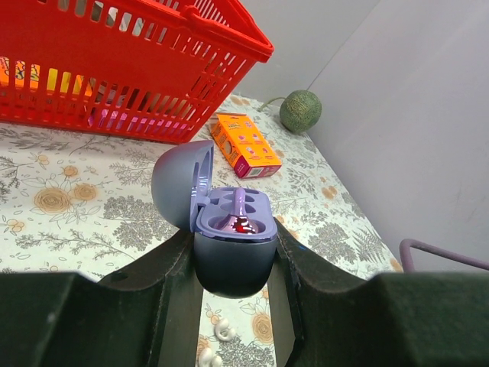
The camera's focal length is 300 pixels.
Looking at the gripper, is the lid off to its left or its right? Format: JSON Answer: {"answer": "left"}
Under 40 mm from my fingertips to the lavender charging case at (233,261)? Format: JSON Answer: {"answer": false}
